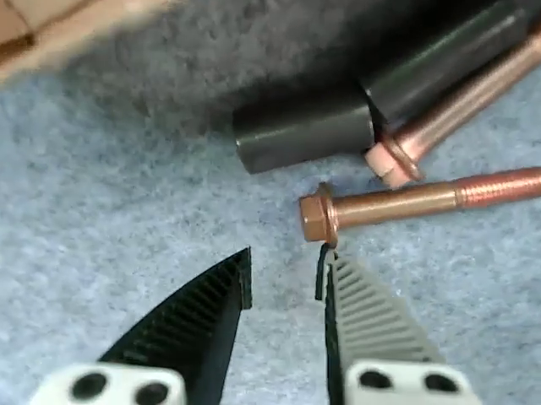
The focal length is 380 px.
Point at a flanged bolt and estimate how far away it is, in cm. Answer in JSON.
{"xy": [405, 202], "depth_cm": 10.5}
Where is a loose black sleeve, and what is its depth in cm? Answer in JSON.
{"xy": [303, 135], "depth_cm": 9.1}
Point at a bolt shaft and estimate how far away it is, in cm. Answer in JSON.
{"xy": [474, 98], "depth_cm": 8.6}
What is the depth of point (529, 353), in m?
0.154
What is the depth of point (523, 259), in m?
0.127
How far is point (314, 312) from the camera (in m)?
0.144
